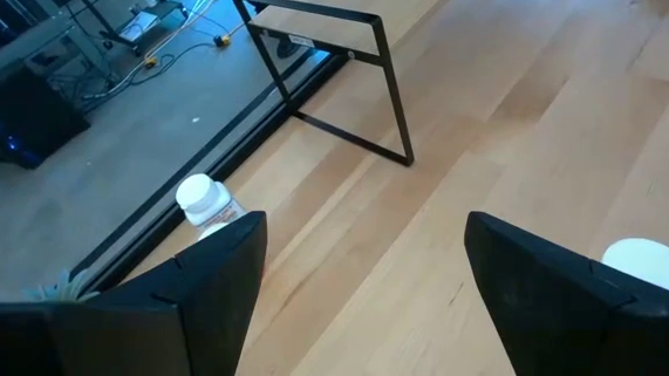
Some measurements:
Q: Is the white-capped bottle at x=206, y=203 lost if only the left half of the frame is kept?
A: no
Q: Ranking the objects by how close they appear to the image's bottom edge, closest first, does the white cap at x=649, y=269 rank above the white-capped bottle at x=206, y=203?
A: yes
Q: Using only one horizontal arrow key, which one, right or left, walks a crosshair from the white-capped bottle at x=206, y=203 onto the white cap at x=649, y=269?
A: right
Q: Which border of the image, left or right, is farther from the white cap at x=649, y=269?
A: left
